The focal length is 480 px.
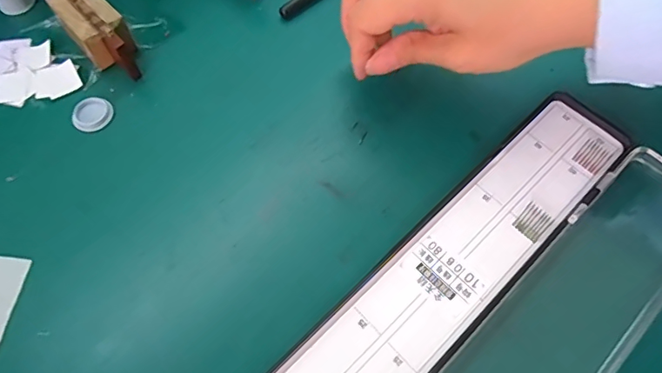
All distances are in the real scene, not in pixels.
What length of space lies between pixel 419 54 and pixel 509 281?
0.133 meters

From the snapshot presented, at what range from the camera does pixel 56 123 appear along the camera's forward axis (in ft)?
0.988

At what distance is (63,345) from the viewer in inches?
9.64

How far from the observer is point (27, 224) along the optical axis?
27.2 cm

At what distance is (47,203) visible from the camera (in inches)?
10.98

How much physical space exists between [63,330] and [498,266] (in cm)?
22.7

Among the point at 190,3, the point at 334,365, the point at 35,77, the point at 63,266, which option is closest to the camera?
the point at 334,365

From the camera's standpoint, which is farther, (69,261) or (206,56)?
(206,56)

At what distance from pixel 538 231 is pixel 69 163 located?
0.902 ft

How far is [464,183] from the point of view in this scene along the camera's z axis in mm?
281

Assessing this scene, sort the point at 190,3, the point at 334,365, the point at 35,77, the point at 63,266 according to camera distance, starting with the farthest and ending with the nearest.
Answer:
the point at 190,3 → the point at 35,77 → the point at 63,266 → the point at 334,365

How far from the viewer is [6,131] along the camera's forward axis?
0.299 metres

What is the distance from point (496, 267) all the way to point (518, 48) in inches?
4.47

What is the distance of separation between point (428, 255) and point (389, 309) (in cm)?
3.6

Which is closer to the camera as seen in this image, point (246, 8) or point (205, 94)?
point (205, 94)

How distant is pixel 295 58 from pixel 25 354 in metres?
0.231

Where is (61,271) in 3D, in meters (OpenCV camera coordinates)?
(-0.146, 0.046, 0.261)

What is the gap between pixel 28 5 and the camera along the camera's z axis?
345 millimetres

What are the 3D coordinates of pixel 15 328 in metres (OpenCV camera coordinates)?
(-0.160, 0.072, 0.245)

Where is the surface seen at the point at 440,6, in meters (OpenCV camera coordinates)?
(0.055, -0.090, 0.239)

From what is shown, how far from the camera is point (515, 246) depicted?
262mm

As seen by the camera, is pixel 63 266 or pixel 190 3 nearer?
pixel 63 266

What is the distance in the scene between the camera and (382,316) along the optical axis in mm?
246
